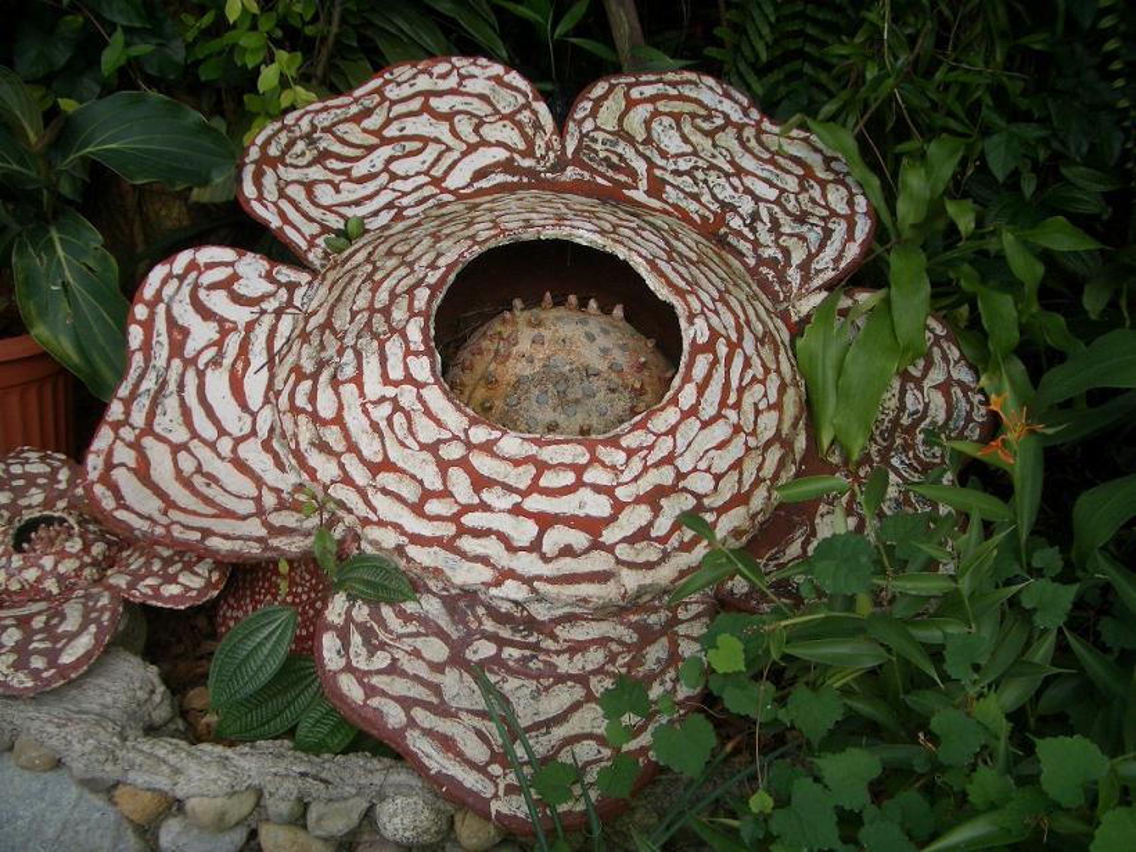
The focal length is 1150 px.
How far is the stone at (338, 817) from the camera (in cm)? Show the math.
Endpoints: (306, 813), (369, 807)
Real size ~ 7.9 cm
Apparent size = sqrt((369 - 306)**2 + (813 - 807)**2) = 63 px
Depth = focal length * real size / apparent size = 1150 * 7.9 / 63 = 144.2 cm
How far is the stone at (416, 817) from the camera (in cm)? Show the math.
Endpoints: (374, 820), (449, 820)
Real size ~ 8.4 cm
Apparent size = 449 - 374 = 75 px
Depth = focal length * real size / apparent size = 1150 * 8.4 / 75 = 128.8 cm
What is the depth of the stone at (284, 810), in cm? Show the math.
Endpoints: (265, 809), (305, 810)
Real size ~ 5.0 cm
Apparent size = sqrt((305 - 265)**2 + (810 - 809)**2) = 40 px
Depth = focal length * real size / apparent size = 1150 * 5.0 / 40 = 143.8 cm
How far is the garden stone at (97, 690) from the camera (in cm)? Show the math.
Endpoints: (0, 697), (172, 705)
Real size ~ 23.1 cm
Apparent size = sqrt((172 - 0)**2 + (705 - 697)**2) = 172 px
Depth = focal length * real size / apparent size = 1150 * 23.1 / 172 = 154.4 cm
